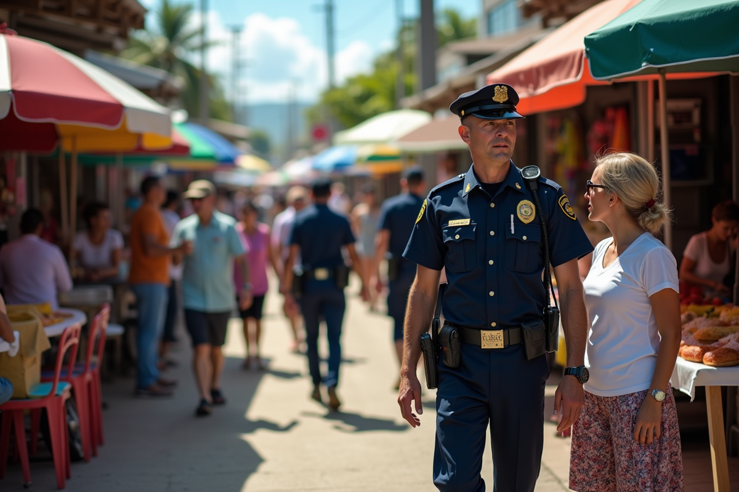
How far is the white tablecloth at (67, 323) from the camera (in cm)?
623.0
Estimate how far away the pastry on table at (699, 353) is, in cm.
441.8
